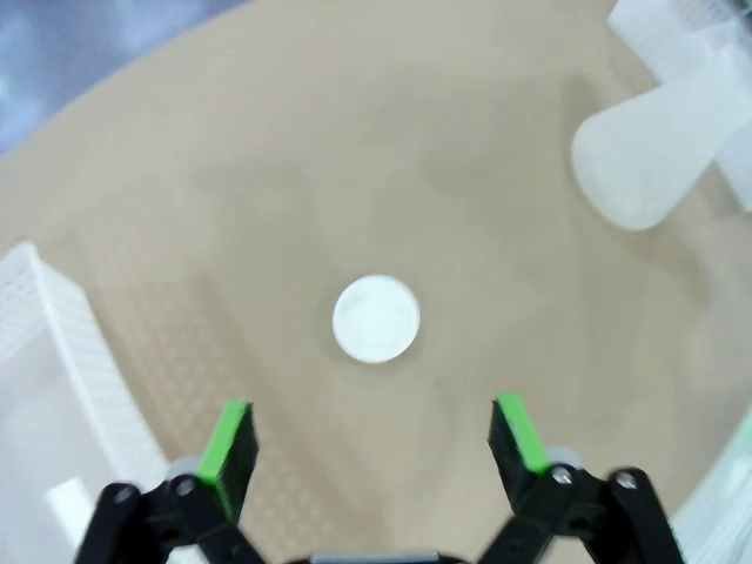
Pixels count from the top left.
Input: I need the width of the small white round cap at pixel (x=376, y=319).
Options: 3 cm | 5 cm
Output: 5 cm
Input: depth of the small white round cap at pixel (x=376, y=319)
Options: 10 cm | 26 cm | 6 cm | 16 cm
Output: 26 cm
